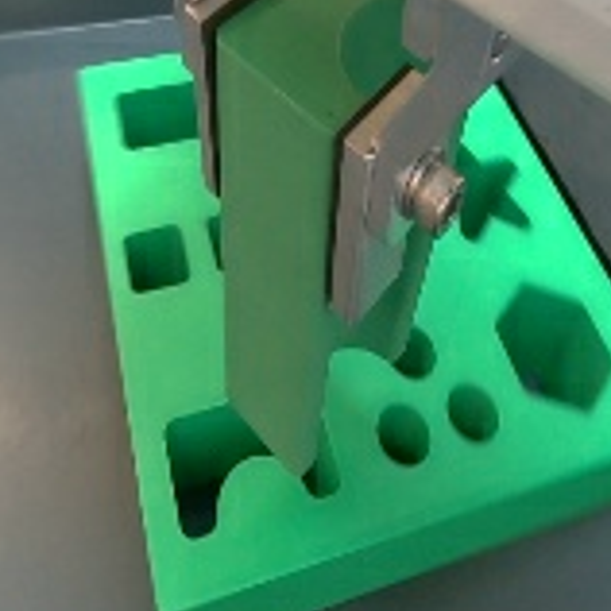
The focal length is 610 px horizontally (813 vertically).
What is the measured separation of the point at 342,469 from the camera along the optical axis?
9.15 inches

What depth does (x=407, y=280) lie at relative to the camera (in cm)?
17.8

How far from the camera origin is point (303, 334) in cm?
15.0

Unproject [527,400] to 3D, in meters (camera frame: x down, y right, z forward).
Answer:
(0.030, 0.093, 0.260)

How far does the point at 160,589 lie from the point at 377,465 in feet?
0.291

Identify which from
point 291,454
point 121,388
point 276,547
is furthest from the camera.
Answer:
point 121,388

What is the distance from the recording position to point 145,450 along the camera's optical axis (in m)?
0.224

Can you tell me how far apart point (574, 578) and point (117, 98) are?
11.22 inches

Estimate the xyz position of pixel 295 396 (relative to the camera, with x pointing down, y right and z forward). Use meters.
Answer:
(0.019, -0.003, 0.165)

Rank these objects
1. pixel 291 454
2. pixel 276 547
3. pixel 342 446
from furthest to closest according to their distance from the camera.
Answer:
pixel 342 446
pixel 276 547
pixel 291 454

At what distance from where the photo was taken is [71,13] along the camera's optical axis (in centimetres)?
41.7

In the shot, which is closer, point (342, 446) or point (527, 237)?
point (342, 446)

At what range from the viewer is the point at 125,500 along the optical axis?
264 mm

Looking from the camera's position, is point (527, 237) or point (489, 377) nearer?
point (489, 377)

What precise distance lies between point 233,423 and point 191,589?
2.35 inches

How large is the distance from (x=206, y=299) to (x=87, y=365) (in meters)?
0.078

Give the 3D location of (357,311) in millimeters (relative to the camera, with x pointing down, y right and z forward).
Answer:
(1, 11, 135)

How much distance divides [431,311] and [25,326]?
0.201 m

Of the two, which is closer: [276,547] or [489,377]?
[276,547]

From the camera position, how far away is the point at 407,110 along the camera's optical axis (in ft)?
0.359

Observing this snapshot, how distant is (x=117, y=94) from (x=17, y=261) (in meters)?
0.087

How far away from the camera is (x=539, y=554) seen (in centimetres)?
28.2

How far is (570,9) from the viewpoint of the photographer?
0.071 m
